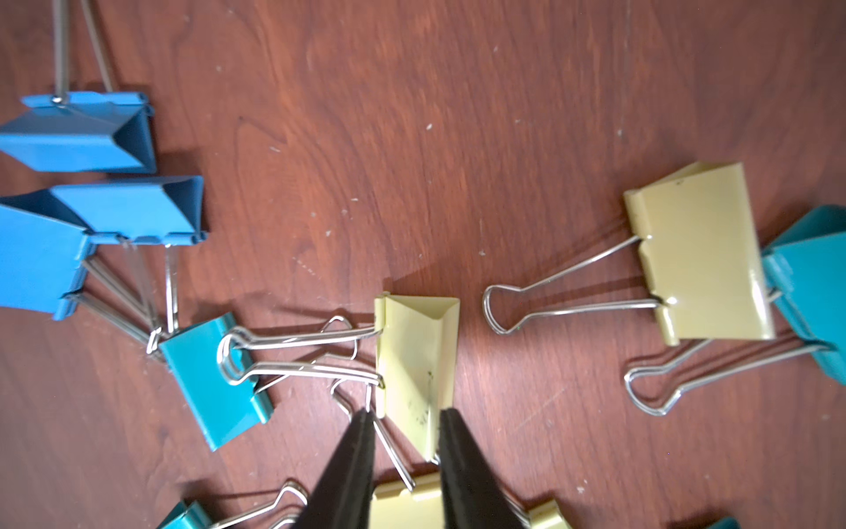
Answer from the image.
Is the blue clip at (86, 135) to the gripper's left or to its right?
[A] left
[B] right
[A]
Say how far the tool tip is from the pale yellow binder clip at (412, 329).
[A] 16 millimeters
[B] 4 millimeters
[C] 8 millimeters
[D] 31 millimeters
[D]
Given the wrist camera frame, should the end effector be moved up or down to point directly at the blue clip at (86, 135)?
[A] down
[B] up
[B]
